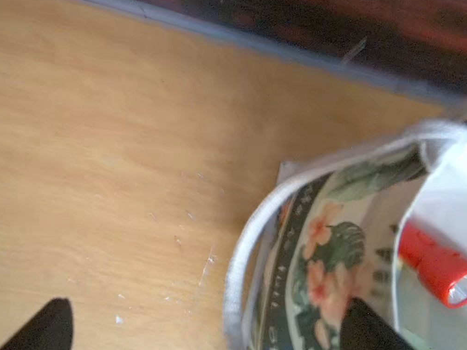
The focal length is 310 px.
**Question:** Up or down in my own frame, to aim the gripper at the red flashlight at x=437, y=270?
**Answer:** down

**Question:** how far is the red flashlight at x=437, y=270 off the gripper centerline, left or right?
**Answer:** right 225 millimeters

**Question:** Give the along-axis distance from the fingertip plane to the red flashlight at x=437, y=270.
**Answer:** 145 millimeters

